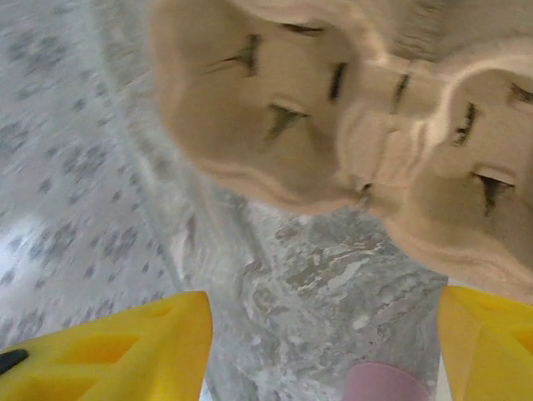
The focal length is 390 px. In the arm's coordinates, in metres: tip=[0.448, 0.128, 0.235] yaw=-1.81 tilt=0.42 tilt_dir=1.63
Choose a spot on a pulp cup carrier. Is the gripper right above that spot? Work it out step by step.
Pulp cup carrier: pixel (399, 121)
Going straight down, the gripper lands at: (396, 158)
Gap right in the picture: about 0.000 m
Gap up in the picture: about 0.014 m
Picture right, in the arm's axes = (cos(yaw), sin(yaw)) = (cos(-1.81), sin(-1.81)) = (-0.237, -0.972)
Picture up, in the arm's axes = (-sin(yaw), cos(yaw)) = (0.972, -0.237)
Move = gap right * picture right + gap up * picture up = 0.000 * (-0.237, -0.972) + 0.014 * (0.972, -0.237) = (0.014, -0.003) m
Goal = tip + move = (0.448, 0.128) + (0.014, -0.003) = (0.462, 0.125) m
Length of the move = sqrt(0.014^2 + (-0.003)^2) = 0.014 m
Lined up (within 0.02 m)? 0.014 < 0.02, so yes
